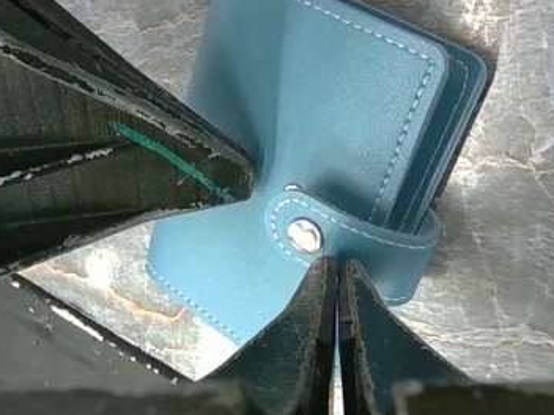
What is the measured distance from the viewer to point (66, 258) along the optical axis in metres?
0.262

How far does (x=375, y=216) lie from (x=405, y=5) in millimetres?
55

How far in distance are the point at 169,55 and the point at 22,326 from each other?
155 mm

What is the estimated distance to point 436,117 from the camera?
0.464ft

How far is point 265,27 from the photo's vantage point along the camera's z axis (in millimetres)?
157

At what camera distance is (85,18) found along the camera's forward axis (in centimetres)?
22.4

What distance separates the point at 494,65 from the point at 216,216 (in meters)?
0.088

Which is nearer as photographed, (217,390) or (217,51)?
(217,390)

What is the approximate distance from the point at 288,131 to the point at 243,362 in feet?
0.276

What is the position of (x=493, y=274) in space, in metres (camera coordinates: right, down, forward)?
(0.057, 0.017, 0.156)

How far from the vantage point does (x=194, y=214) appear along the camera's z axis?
7.40 inches

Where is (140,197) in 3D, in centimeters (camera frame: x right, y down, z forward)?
(-3.3, -0.3, 15.8)

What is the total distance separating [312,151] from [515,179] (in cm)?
5.1

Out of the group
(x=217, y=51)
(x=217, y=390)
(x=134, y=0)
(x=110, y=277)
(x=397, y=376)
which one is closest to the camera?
(x=217, y=390)

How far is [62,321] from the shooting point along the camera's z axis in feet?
0.896

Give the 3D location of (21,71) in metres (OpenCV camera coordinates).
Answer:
(-0.051, -0.027, 0.129)

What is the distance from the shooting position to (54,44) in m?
0.127

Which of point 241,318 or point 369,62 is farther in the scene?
point 241,318

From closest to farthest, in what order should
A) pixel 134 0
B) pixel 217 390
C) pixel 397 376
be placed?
pixel 217 390 < pixel 397 376 < pixel 134 0

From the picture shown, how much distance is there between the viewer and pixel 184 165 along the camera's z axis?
0.156 metres

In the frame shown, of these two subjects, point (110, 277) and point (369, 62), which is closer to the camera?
point (369, 62)

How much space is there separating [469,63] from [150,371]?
0.171m

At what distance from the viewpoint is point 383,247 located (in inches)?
5.76
